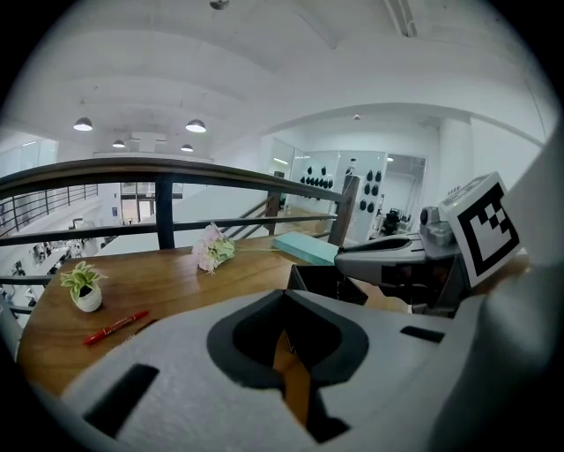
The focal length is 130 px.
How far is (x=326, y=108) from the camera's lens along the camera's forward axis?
144.4 centimetres

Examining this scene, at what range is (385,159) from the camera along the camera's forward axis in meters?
2.450

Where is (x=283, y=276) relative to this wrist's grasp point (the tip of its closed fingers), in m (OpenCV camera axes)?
(-0.003, 0.095, 0.247)

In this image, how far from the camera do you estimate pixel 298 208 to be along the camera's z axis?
12.228 ft

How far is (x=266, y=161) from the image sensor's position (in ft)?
10.863

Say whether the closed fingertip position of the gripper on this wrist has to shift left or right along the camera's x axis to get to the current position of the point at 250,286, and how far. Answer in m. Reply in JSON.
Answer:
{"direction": "left", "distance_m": 0.082}

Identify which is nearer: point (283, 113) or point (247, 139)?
point (283, 113)

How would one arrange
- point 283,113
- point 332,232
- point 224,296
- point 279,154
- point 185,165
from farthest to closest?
point 279,154 > point 283,113 > point 332,232 > point 185,165 > point 224,296

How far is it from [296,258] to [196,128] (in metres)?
3.968

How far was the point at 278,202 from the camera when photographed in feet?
8.213

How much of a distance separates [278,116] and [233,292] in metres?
2.839

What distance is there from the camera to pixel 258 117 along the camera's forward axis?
2480 mm

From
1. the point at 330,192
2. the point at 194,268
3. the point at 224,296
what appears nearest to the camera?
the point at 224,296

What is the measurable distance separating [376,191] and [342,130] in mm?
1863

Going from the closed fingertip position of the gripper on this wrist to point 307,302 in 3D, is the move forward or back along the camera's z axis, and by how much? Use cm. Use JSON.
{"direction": "back", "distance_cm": 2.8}

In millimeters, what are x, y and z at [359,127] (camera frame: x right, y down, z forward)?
(1939, -2416, 2605)

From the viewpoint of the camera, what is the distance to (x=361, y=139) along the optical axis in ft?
8.777

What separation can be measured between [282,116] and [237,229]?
221.2cm

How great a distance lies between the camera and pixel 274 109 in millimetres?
2135

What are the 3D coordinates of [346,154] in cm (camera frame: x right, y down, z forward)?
(174.9, -188.1, 311.2)

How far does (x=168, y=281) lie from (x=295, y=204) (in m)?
3.947

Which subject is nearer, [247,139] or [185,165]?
[185,165]

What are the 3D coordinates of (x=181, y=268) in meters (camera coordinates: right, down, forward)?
(-0.261, 0.117, 0.290)

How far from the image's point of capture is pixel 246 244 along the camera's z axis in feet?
1.658

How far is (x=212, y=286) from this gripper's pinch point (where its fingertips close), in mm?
245

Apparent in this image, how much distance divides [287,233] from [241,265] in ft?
0.934

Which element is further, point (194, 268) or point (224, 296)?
point (194, 268)
